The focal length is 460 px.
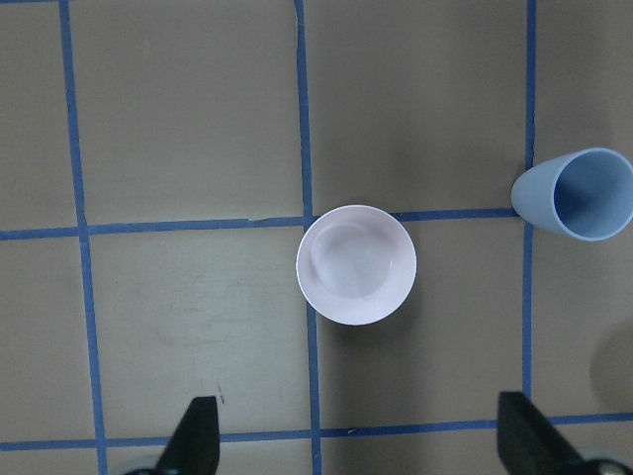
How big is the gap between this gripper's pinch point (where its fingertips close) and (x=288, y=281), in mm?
339

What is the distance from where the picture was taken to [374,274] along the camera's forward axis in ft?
1.620

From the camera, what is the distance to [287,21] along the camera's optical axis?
0.470 metres

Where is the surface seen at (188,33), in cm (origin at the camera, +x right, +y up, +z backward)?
(-13.4, 21.1, -46.9)

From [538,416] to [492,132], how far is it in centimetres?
41.3

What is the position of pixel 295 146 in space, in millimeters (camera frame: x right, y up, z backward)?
(-25, 97, -483)

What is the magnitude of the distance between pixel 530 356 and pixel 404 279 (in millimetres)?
181

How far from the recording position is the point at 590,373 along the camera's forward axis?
1.688ft

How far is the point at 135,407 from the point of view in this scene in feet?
1.658

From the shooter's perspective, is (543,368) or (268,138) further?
(543,368)

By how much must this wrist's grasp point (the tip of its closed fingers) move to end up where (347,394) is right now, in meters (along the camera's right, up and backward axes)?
(0.019, -0.115, -0.350)

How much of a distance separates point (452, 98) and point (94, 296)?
43.5 centimetres

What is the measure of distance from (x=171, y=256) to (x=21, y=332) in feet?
0.602

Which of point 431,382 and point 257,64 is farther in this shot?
point 431,382

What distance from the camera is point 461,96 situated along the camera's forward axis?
0.481 meters

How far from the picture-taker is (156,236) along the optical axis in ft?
1.602

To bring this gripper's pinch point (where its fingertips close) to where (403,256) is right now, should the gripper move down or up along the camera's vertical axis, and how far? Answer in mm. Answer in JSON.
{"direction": "up", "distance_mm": 40}

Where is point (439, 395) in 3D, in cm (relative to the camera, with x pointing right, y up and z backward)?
(13.5, -17.4, -51.3)

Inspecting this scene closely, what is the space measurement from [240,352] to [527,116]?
1.308ft

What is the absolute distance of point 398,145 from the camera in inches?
19.09

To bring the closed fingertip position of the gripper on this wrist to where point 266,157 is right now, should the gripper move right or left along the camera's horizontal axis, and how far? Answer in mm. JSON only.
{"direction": "left", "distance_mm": 68}

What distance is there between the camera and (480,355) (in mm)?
509

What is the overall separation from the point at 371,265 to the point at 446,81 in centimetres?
20.8

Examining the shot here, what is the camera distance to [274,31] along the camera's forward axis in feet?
1.543
